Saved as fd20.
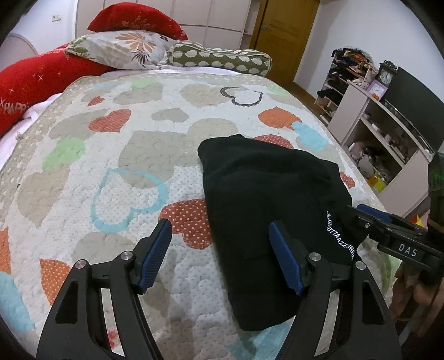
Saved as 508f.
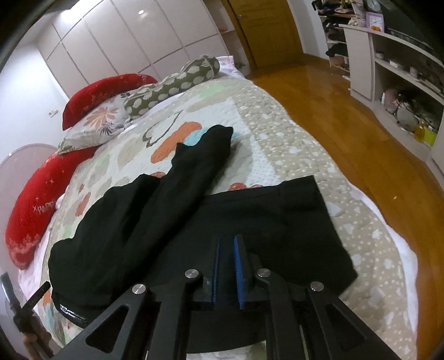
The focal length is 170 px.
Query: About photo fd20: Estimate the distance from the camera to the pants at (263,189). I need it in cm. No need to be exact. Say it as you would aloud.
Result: Fifteen centimetres.
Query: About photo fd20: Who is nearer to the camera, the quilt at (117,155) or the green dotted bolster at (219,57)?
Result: The quilt.
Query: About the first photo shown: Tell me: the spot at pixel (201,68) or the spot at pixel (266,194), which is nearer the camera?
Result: The spot at pixel (266,194).
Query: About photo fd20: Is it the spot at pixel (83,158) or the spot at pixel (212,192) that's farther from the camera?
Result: The spot at pixel (83,158).
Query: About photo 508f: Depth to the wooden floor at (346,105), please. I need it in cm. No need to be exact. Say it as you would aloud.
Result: Ninety-seven centimetres.
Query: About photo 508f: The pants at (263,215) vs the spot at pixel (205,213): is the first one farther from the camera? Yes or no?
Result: No.
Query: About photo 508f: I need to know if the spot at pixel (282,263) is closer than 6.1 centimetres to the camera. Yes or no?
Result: No.
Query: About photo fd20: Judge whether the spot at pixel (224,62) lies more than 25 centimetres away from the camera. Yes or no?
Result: Yes.
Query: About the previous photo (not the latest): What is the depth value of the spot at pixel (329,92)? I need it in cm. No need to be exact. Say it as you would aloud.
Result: One hundred sixty-one centimetres.
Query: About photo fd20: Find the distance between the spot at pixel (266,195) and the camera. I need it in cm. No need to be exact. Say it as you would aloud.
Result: Fifteen centimetres.
